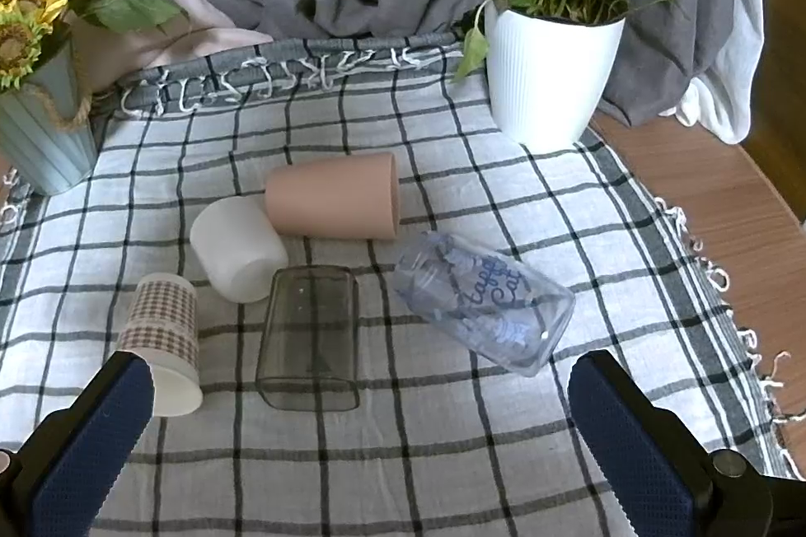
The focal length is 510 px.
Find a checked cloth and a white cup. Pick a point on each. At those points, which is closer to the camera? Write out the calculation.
Checked cloth: at (445, 519), depth ≈ 27.6 cm
White cup: at (239, 251), depth ≈ 37.0 cm
Comparison: 27.6 < 37.0
Closer: checked cloth
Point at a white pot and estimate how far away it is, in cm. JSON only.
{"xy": [546, 68], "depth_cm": 42.6}
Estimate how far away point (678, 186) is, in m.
0.464
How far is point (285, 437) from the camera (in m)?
0.324
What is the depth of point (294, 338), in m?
0.378
